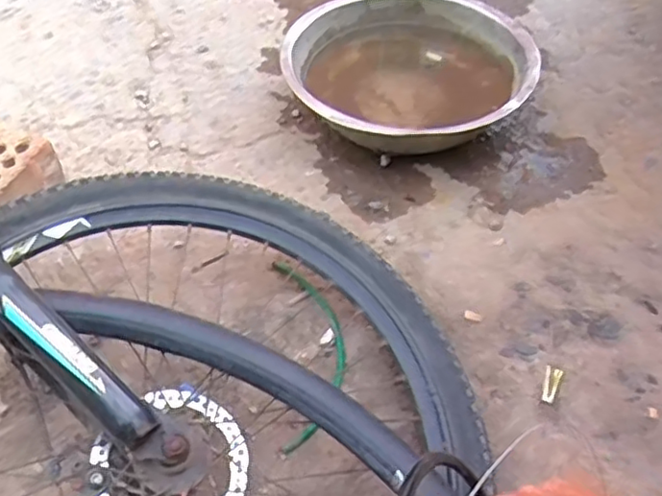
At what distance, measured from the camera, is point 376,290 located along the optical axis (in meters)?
0.748

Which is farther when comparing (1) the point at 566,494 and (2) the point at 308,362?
(2) the point at 308,362

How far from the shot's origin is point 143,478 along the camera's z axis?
0.586 meters

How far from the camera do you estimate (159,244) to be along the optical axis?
0.895 metres

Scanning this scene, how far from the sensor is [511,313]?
827 millimetres

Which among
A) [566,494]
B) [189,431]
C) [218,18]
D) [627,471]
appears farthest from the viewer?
[218,18]

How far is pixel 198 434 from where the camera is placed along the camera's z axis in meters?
0.611

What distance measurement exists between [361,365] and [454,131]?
1.158ft

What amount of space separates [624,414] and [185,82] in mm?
846

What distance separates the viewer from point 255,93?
110.8cm

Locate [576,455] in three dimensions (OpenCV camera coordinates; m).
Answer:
(0.267, 0.226, 0.714)

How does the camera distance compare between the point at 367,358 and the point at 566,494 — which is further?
the point at 367,358

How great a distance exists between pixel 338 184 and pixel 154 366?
382 millimetres

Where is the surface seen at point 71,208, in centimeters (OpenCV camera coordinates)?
(-28.6, -4.3, 70.7)

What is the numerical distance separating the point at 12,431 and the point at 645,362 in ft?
2.454

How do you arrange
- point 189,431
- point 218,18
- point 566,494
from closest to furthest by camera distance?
1. point 566,494
2. point 189,431
3. point 218,18

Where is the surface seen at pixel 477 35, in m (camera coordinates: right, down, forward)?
(0.239, -0.350, 1.060)

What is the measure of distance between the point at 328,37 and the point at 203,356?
25.78 inches

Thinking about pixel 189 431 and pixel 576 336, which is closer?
pixel 189 431

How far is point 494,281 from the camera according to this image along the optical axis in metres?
0.865

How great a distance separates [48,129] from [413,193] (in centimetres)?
61.6

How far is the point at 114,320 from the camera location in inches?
24.50

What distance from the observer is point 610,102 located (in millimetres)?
1064
